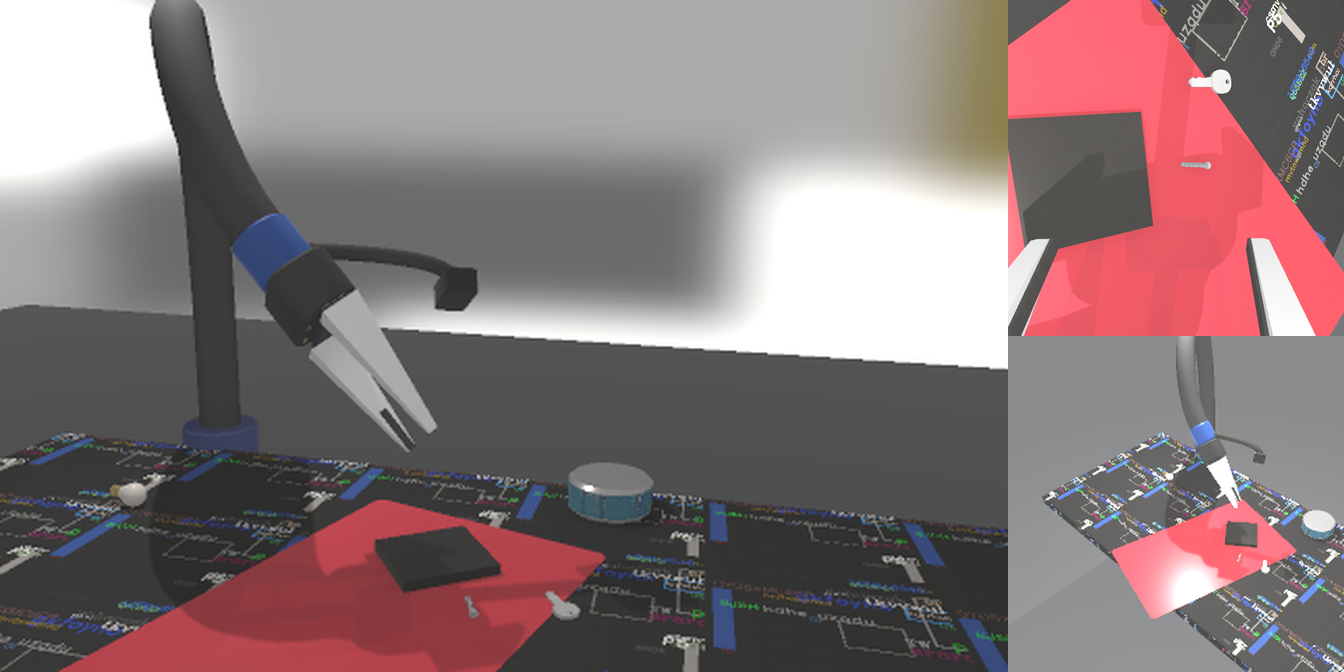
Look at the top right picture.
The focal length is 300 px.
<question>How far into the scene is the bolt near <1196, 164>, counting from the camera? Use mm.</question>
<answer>248mm.</answer>
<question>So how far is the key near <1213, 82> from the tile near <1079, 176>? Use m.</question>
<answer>About 0.131m.</answer>
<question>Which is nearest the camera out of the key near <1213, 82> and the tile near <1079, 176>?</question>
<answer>Looks like the tile.</answer>
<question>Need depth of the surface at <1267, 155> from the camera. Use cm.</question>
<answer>Around 28.6cm.</answer>
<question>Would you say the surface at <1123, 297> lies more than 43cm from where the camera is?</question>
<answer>No.</answer>
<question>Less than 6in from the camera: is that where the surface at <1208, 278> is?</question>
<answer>No.</answer>
